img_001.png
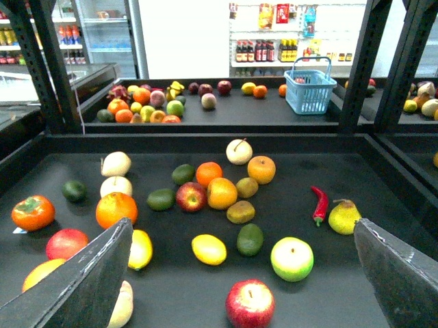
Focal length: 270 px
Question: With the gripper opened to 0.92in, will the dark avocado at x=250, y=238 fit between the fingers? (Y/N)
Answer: N

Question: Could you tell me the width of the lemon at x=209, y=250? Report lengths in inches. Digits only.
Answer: 3.2

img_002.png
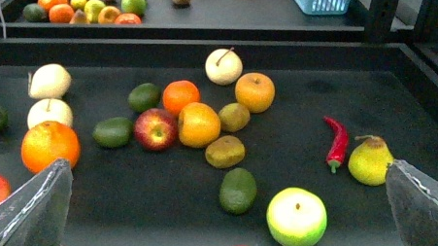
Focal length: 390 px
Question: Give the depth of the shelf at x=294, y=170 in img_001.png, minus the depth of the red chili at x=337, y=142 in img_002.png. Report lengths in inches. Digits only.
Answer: 6.7

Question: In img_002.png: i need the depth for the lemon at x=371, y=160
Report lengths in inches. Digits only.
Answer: 24.8

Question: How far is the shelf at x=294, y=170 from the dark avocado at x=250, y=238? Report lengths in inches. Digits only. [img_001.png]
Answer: 14.9

